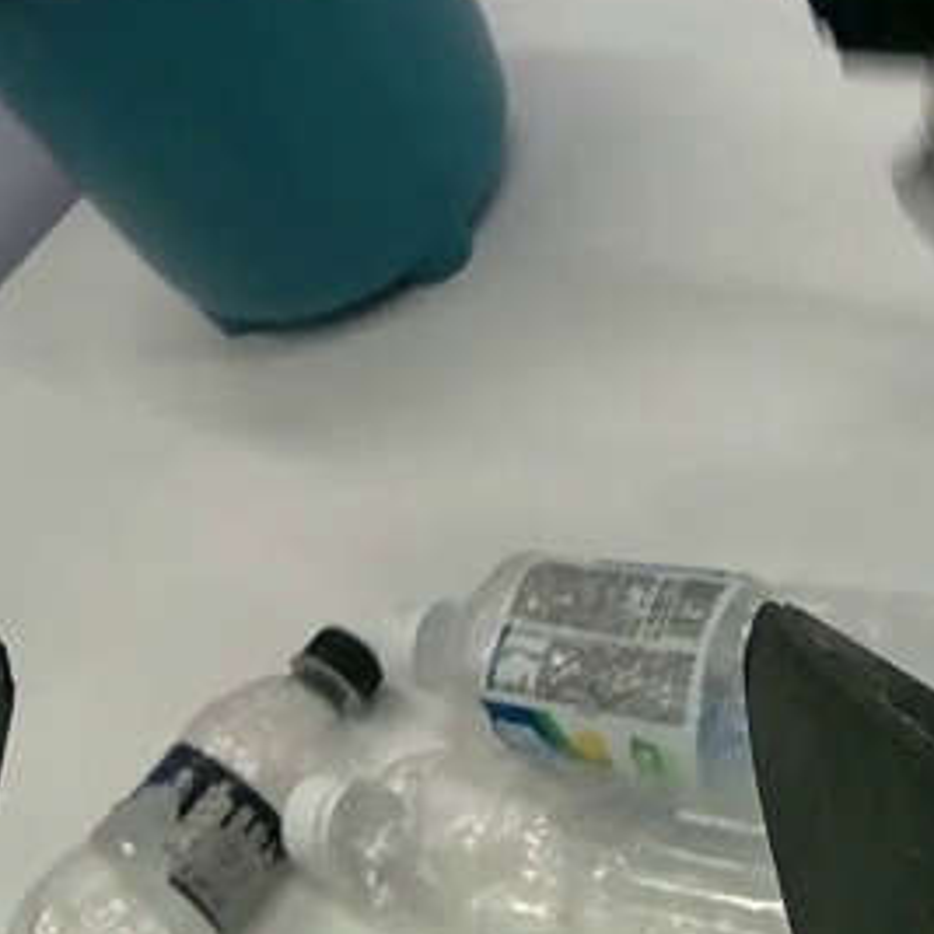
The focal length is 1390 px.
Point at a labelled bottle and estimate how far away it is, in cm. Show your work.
Location: (124, 925)
Edges: (147, 781), (280, 872)
Size in the image = sqrt((280 - 147)**2 + (872 - 781)**2) = 161 px
Physical size ~ 5.3 cm
Depth = focal length * physical size / size in the image = 1390 * 5.3 / 161 = 45.8 cm
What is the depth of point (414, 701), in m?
0.506
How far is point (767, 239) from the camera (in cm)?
58.0
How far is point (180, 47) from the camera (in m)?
0.537
